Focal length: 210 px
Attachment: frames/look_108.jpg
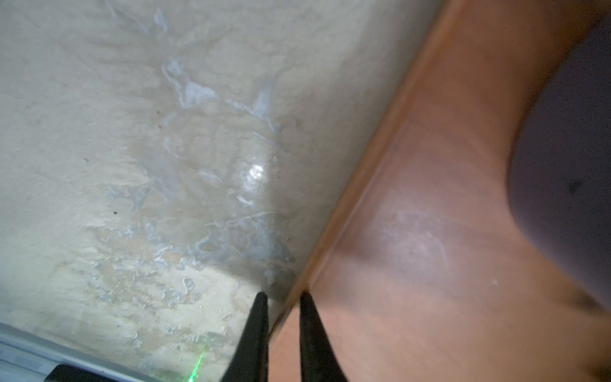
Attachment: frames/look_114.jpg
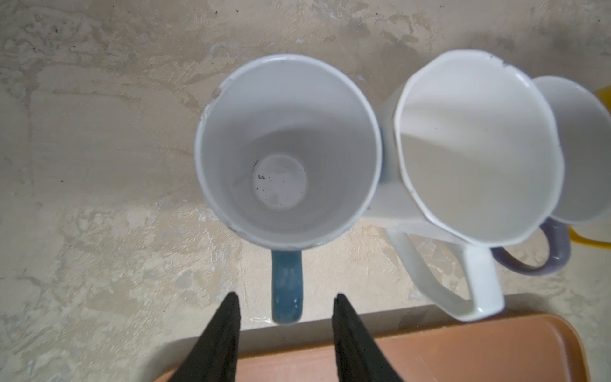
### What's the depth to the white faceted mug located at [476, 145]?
0.125 m

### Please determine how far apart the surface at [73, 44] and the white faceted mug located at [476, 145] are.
0.326 m

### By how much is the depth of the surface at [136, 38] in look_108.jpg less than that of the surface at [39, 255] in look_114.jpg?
0.103 m

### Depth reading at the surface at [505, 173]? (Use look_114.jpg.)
0.113 m

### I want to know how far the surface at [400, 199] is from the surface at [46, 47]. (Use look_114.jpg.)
0.306 m

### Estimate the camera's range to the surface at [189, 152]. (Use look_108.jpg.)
0.077 m

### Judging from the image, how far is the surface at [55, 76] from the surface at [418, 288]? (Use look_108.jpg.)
0.150 m

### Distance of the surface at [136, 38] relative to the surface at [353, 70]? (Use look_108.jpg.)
0.065 m

